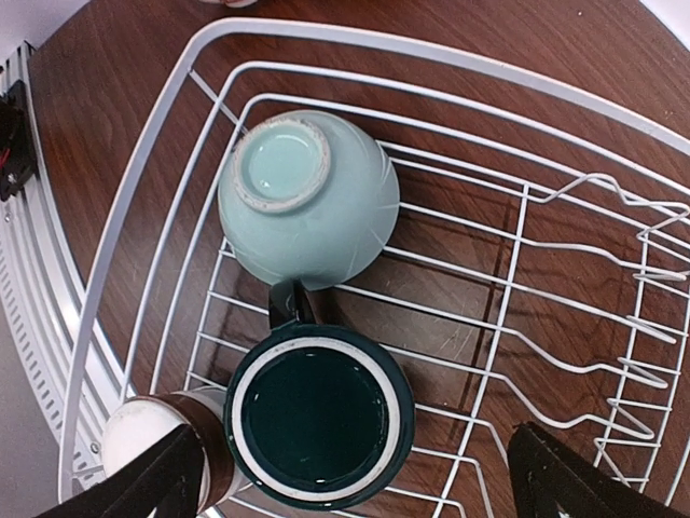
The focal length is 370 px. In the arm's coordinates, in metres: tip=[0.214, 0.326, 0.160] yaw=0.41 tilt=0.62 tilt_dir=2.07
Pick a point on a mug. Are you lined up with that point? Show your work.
Mug: pixel (319, 418)
Where the gripper would land if lowered straight down: (363, 417)
Error right in the image ~ -0.018 m
Error up in the image ~ -0.001 m
Image right, in the arm's axes = (cos(yaw), sin(yaw)) = (cos(0.41), sin(0.41)) = (0.917, 0.399)
Image up, in the arm's axes = (-sin(yaw), cos(yaw)) = (-0.399, 0.917)
Move = error right * image right + error up * image up = -0.018 * (0.917, 0.399) + (-0.001) * (-0.399, 0.917) = (-0.016, -0.008) m
Goal = tip + move = (0.214, 0.326) + (-0.016, -0.008) = (0.198, 0.318) m
Distance to move = sqrt((-0.016)**2 + (-0.008)**2) = 0.018 m
Lined up (within 0.02 m)? 0.018 < 0.02, so yes
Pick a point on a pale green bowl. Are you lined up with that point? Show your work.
Pale green bowl: pixel (309, 193)
Where the gripper would land if lowered straight down: (363, 417)
Error right in the image ~ -0.024 m
Error up in the image ~ 0.099 m
Image right, in the arm's axes = (cos(yaw), sin(yaw)) = (cos(0.41), sin(0.41)) = (0.917, 0.399)
Image up, in the arm's axes = (-sin(yaw), cos(yaw)) = (-0.399, 0.917)
Move = error right * image right + error up * image up = -0.024 * (0.917, 0.399) + 0.099 * (-0.399, 0.917) = (-0.062, 0.081) m
Goal = tip + move = (0.214, 0.326) + (-0.062, 0.081) = (0.152, 0.407) m
Distance to move = sqrt((-0.062)**2 + 0.081**2) = 0.102 m
Lined up (within 0.02 m)? 0.102 >= 0.02, so no
